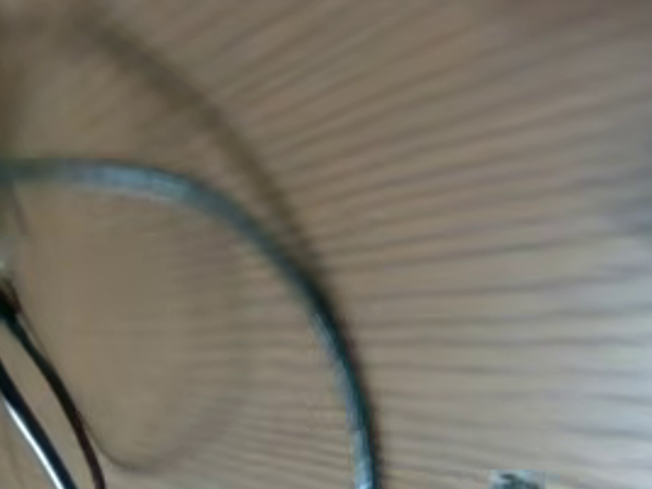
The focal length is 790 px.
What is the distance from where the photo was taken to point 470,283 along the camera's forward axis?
5.52 inches

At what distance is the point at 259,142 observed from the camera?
0.544ft

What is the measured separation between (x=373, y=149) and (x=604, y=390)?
56mm

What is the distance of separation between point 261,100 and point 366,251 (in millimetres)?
37

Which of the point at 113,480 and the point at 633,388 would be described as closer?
the point at 633,388

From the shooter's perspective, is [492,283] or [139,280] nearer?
[492,283]

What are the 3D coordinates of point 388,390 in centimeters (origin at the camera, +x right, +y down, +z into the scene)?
(1.2, 3.0, 16.6)

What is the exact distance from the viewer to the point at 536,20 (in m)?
0.116

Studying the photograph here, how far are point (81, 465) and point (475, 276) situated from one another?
0.778 feet

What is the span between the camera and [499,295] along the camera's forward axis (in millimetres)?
137

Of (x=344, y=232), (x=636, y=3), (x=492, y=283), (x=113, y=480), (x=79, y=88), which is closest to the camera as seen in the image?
(x=636, y=3)

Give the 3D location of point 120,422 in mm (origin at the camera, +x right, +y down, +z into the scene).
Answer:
(-73, 63, 272)

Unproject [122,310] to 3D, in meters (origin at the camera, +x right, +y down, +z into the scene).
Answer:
(-0.063, 0.020, 0.239)

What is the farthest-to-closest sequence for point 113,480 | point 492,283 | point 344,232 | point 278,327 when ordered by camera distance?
point 113,480 → point 278,327 → point 344,232 → point 492,283

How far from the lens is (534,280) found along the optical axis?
0.431 ft

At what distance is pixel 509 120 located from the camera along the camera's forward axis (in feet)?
0.407

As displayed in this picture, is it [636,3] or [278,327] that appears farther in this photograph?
[278,327]

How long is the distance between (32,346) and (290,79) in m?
0.206

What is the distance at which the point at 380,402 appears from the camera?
0.169 m

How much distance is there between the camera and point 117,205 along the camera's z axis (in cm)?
21.8

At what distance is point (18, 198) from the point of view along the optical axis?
265 mm

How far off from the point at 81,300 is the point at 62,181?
4.4 centimetres
